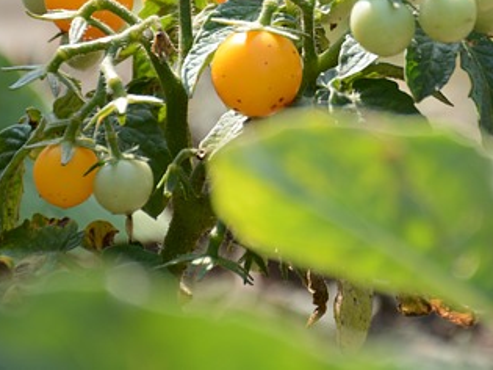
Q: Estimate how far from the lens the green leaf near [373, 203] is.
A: 407mm
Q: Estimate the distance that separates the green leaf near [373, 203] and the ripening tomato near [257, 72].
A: 142mm
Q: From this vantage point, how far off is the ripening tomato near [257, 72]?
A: 544mm
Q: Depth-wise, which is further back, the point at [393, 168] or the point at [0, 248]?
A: The point at [0, 248]
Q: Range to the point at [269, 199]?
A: 400mm
